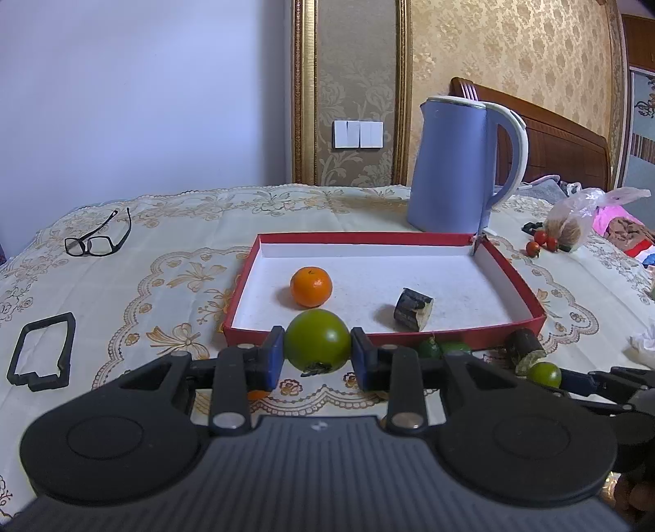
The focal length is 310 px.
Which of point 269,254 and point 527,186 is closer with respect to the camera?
point 269,254

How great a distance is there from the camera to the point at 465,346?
229mm

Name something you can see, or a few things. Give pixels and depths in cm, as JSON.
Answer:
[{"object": "green tomato", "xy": [318, 340], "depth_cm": 12.8}, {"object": "red tray", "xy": [385, 238], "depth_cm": 40.5}]

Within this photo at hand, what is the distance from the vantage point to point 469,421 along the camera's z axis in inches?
2.19

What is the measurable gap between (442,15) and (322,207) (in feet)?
3.278

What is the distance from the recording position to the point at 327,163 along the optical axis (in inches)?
37.06

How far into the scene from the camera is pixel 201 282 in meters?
0.357

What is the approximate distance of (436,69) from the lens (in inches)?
36.69

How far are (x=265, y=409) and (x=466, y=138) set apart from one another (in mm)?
444

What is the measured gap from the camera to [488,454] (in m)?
0.045

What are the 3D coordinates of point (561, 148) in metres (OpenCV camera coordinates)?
(1.340, -0.606, 1.198)

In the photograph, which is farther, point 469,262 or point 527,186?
point 527,186

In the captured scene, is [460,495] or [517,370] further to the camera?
[517,370]

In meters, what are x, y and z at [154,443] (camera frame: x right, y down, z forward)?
(-0.034, 0.039, 0.049)

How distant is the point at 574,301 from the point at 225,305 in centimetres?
46.0

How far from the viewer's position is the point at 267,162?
3.191 ft

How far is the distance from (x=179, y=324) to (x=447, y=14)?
133.0 cm

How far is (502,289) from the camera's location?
1.086ft
